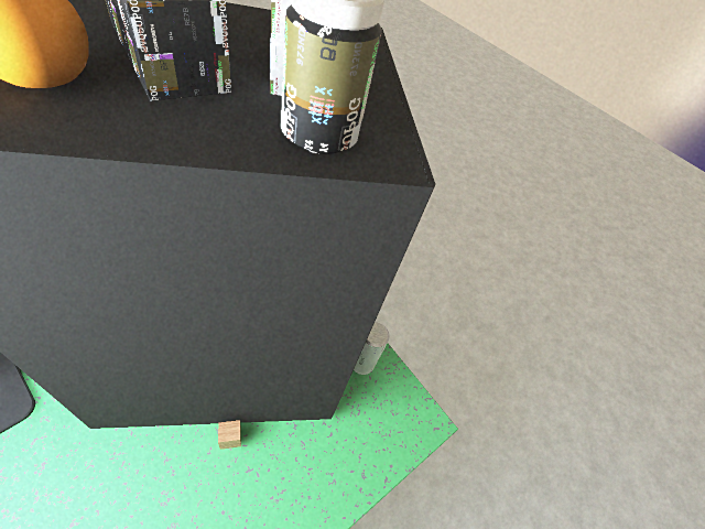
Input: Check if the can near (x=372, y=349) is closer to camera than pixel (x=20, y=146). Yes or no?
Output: no
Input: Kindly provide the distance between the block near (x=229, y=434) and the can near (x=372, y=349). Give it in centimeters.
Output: 28.4cm
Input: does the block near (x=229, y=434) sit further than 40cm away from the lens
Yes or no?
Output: yes
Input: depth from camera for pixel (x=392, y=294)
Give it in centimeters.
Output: 206.2cm
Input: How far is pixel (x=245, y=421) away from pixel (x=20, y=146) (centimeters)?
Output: 58.2cm
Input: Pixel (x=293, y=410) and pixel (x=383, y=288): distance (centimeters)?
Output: 38.7cm
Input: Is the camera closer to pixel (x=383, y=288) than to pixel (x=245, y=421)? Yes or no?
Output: yes
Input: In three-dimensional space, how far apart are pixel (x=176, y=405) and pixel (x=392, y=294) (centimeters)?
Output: 153.7cm
